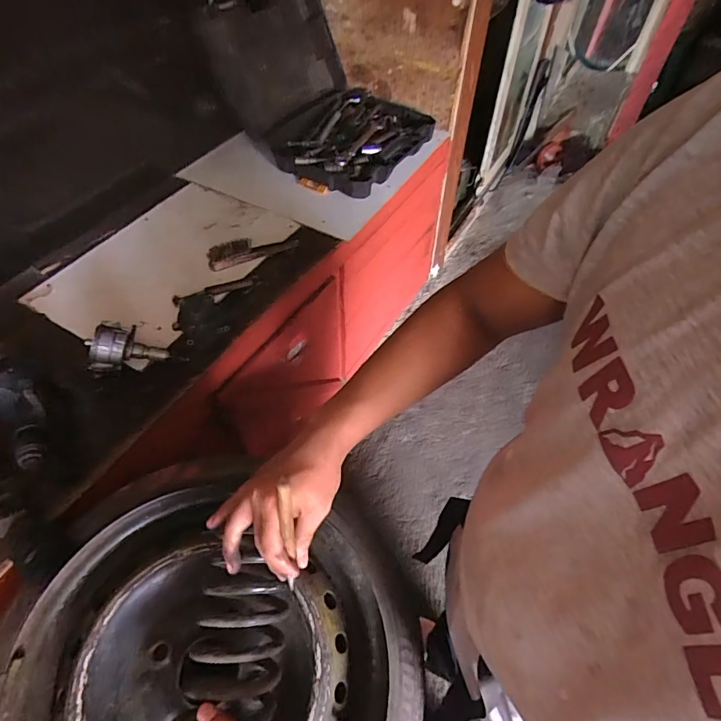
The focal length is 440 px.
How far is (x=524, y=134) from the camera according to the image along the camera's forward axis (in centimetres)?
218.7

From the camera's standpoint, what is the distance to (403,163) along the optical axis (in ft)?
3.860

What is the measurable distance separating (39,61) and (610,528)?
1.308 metres

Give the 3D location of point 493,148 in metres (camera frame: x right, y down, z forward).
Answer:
(0.598, -0.958, 1.967)

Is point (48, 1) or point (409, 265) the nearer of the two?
point (48, 1)

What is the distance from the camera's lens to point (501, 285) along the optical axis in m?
0.379

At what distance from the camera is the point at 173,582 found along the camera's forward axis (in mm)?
487

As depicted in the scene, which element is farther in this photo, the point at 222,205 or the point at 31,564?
the point at 222,205

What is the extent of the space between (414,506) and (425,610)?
0.280 m

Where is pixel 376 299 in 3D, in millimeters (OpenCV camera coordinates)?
(54, -209, 1482)

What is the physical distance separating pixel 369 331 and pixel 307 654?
117.5 centimetres

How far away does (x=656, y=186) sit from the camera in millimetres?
237

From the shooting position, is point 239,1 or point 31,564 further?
point 239,1

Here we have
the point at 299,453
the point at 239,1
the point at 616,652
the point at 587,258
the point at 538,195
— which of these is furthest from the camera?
the point at 538,195

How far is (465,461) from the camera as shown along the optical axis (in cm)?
144.3

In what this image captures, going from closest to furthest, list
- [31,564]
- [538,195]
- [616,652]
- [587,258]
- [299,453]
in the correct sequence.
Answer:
[616,652], [587,258], [299,453], [31,564], [538,195]

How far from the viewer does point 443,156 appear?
1.405 metres

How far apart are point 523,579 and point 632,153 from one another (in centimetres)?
28.2

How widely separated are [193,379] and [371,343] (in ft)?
2.859

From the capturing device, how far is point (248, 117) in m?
1.321

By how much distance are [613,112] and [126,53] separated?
219.9 cm

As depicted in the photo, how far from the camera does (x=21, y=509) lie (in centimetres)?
60.7

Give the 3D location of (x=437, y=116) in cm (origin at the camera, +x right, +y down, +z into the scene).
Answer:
(23.0, -72.9, 130.1)
